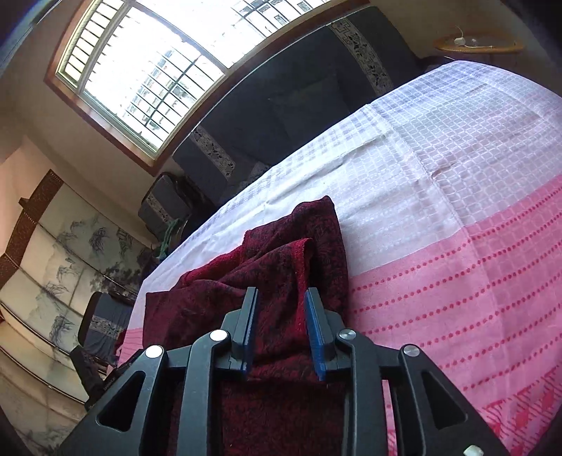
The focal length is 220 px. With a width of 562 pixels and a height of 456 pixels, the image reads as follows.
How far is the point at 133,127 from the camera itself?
4.452ft

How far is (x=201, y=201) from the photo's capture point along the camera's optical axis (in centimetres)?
148.6

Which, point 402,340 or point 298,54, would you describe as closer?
point 402,340

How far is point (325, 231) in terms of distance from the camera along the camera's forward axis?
189 millimetres

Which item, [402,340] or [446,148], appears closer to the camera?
[402,340]

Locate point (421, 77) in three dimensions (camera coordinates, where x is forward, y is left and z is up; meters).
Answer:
(0.248, -0.258, 0.295)

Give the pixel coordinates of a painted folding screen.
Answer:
(70,263)

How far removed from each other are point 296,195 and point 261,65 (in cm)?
94.1

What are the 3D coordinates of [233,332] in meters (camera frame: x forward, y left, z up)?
(0.078, 0.019, -0.038)

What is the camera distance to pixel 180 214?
1492 mm

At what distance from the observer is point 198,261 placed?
0.398 metres

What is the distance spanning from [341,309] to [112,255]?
86.70 inches

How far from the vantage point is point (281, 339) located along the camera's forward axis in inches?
6.06

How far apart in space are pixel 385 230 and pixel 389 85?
1007 mm

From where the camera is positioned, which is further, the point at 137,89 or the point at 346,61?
the point at 137,89

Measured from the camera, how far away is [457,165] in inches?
5.64

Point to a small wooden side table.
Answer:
(478, 44)

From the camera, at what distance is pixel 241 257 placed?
0.278 m

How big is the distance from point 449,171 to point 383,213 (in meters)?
0.081
